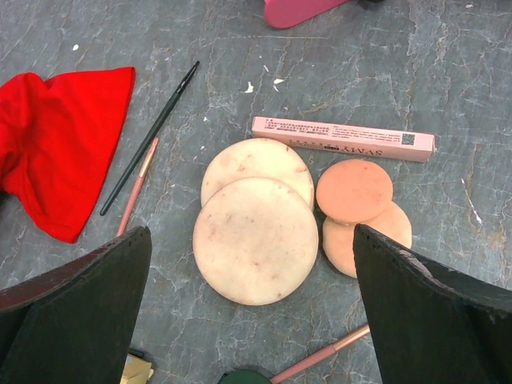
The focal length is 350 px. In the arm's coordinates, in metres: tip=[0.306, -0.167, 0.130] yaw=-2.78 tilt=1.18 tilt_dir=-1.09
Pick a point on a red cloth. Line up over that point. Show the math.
Red cloth: pixel (36, 140)
Spot straight below the gripper: (292, 254)
Error right in the picture ~ -0.245 m
Error up in the picture ~ 0.118 m
Picture right, in the arm's axes = (cos(yaw), sin(yaw)) = (cos(-2.78), sin(-2.78)) = (-0.935, -0.354)
Picture up, in the arm's axes = (-sin(yaw), cos(yaw)) = (0.354, -0.935)
Move = error right * picture right + error up * picture up = -0.245 * (-0.935, -0.354) + 0.118 * (0.354, -0.935) = (0.271, -0.024) m
New position = tip + move = (0.306, -0.167) + (0.271, -0.024) = (0.577, -0.191) m
Distance to move = sqrt(0.271**2 + (-0.024)**2) = 0.272 m
Already lined up (within 0.02 m)? 0.272 >= 0.02, so no
